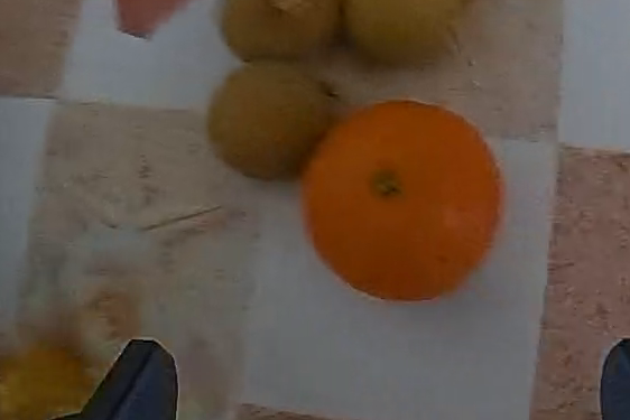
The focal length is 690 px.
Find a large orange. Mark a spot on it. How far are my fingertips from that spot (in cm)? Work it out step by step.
Where the fingertips would meet: at (391, 362), depth: about 12.9 cm
Large orange: at (400, 197), depth: about 12.3 cm
Forward = object depth - fingertip depth = 12.3 - 12.9 = -0.6 cm
Right of the fingertips: about 0.1 cm
Down from the fingertips: about -3.2 cm
Total distance = sqrt(forward^2 + right^2 + down^2) = sqrt((-0.6)^2 + 0.1^2 + (-3.2)^2) = 3.3 cm
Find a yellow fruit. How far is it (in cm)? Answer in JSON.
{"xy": [33, 380], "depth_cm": 13.8}
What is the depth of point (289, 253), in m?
0.15
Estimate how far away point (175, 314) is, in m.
0.15
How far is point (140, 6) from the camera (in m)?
0.17
